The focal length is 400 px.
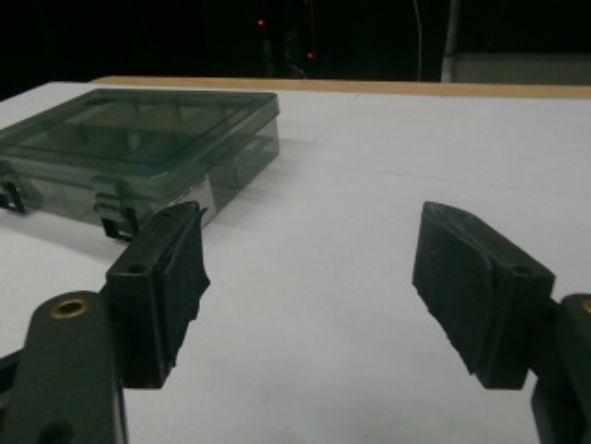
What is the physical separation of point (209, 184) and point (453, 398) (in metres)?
0.17

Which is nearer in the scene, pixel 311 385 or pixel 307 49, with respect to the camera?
pixel 311 385

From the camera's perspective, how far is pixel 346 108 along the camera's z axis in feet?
1.26

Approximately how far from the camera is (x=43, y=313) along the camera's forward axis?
0.07m

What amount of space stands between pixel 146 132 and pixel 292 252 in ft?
0.47

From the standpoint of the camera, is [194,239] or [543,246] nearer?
[194,239]

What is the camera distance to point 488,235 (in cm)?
8.7

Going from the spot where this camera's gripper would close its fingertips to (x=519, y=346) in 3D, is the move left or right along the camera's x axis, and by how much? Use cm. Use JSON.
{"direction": "right", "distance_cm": 3.9}

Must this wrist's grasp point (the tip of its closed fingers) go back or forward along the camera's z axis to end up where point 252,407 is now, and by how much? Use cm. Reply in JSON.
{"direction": "forward", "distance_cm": 3.7}

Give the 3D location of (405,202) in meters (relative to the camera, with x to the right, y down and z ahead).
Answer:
(0.067, -0.012, 0.248)

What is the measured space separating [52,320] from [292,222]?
0.18m

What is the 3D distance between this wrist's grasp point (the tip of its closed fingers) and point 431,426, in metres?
0.08

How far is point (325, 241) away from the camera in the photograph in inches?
8.87

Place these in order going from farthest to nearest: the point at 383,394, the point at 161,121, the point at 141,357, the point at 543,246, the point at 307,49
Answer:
the point at 307,49 → the point at 161,121 → the point at 543,246 → the point at 383,394 → the point at 141,357

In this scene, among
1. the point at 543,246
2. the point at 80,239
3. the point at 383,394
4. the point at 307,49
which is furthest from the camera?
the point at 307,49

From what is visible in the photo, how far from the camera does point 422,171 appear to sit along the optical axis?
27.7 centimetres

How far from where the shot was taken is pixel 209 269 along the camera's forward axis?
21.5 centimetres

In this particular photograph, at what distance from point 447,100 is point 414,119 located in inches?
2.08

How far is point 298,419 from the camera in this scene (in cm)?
14.5

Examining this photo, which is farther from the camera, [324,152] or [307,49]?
[307,49]

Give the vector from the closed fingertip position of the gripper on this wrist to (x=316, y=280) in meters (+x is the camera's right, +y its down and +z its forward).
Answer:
(0.007, 0.022, 0.088)

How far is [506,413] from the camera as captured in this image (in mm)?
140

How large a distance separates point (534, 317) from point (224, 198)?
20.6 centimetres

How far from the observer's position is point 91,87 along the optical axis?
22.17 inches

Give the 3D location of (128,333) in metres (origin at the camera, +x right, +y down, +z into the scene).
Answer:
(-0.031, 0.021, 0.073)

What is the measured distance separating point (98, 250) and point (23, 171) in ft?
0.28

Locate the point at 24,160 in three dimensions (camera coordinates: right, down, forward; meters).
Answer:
(-0.176, -0.040, 0.251)
